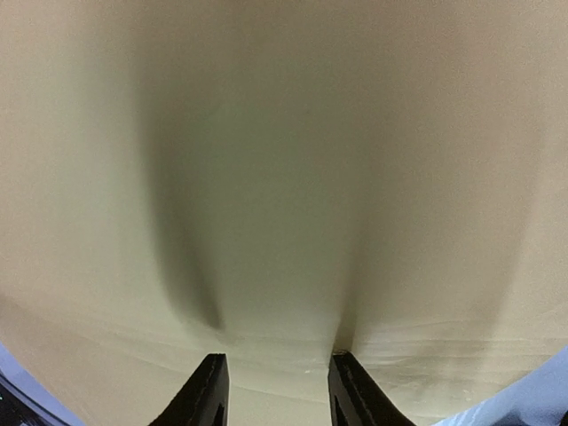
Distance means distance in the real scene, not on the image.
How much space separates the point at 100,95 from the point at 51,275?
10.0 centimetres

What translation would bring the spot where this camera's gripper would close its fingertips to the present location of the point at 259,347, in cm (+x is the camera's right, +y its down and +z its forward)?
(-0.9, -0.5, 0.5)

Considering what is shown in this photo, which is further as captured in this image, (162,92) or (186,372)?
(186,372)

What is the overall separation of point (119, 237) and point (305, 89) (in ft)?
0.26

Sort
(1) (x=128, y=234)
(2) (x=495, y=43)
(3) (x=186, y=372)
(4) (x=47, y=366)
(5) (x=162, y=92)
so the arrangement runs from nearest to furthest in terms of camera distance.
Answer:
(2) (x=495, y=43) < (5) (x=162, y=92) < (1) (x=128, y=234) < (3) (x=186, y=372) < (4) (x=47, y=366)

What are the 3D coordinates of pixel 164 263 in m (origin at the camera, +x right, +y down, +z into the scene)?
(-0.038, 0.017, 0.096)

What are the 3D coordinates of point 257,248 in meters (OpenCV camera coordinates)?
(-0.006, 0.010, 0.085)

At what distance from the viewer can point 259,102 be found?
0.233ft

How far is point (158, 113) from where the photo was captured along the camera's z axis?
79 millimetres

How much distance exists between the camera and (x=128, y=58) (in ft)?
0.25

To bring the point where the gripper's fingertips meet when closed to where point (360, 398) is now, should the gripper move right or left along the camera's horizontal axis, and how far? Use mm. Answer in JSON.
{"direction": "right", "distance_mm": 19}

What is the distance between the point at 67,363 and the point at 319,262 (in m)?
0.20

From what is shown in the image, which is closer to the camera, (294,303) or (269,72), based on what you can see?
(269,72)

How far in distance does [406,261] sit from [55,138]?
0.13m

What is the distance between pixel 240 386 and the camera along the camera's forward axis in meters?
0.11

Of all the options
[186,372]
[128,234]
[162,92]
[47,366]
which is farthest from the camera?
[47,366]

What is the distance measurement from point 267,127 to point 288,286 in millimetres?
45

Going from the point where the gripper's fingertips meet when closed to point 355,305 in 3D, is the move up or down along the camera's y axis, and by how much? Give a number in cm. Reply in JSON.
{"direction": "up", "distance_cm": 2.5}

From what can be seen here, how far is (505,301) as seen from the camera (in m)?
0.07

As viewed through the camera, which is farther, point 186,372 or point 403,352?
point 186,372

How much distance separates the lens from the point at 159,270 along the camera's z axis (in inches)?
3.87

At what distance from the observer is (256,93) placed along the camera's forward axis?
70 mm

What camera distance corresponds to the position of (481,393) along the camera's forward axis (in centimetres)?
8.5

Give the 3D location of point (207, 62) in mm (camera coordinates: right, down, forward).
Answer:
(-18, -38, 70)

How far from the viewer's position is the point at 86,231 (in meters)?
0.10

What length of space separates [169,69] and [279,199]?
0.152ft

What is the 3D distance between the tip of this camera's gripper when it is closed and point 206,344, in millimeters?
32
